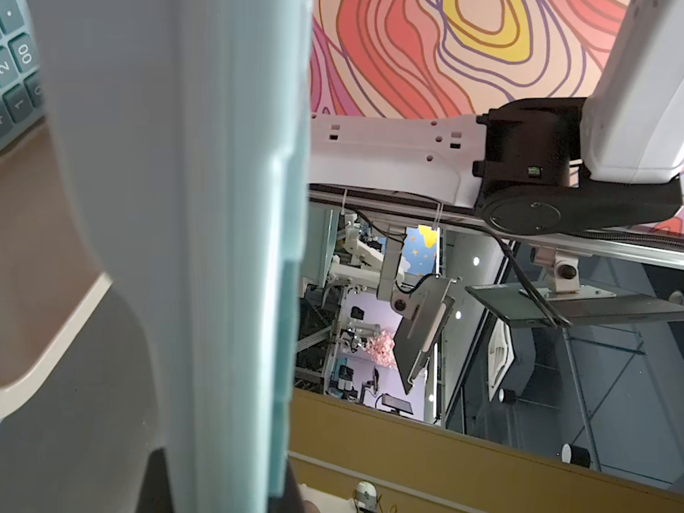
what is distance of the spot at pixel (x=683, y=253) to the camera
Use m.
0.800 metres
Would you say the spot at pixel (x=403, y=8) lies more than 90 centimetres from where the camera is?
No
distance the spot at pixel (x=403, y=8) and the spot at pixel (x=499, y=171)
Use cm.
36.5 centimetres
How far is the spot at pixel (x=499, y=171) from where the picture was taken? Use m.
0.385 metres
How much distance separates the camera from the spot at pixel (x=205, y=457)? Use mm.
63 millimetres
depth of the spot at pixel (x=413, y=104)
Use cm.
73.0 centimetres
